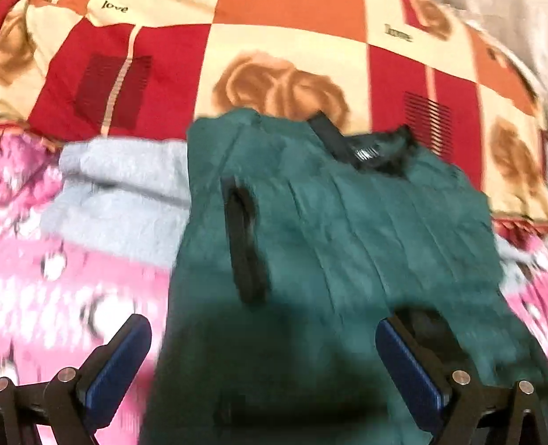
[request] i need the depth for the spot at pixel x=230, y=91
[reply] 14.8 in.
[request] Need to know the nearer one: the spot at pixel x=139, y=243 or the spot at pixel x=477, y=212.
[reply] The spot at pixel x=139, y=243.
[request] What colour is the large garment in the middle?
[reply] Dark green
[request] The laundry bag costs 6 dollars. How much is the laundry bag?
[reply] The laundry bag costs 6 dollars.
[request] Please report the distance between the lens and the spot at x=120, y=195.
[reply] 11.5 in.
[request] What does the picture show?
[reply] A dark green garment with black straps lies on pink patterned fabric, with grey cloth beside it, a red and orange floral fabric behind, and gripper fingers at the bottom corners.
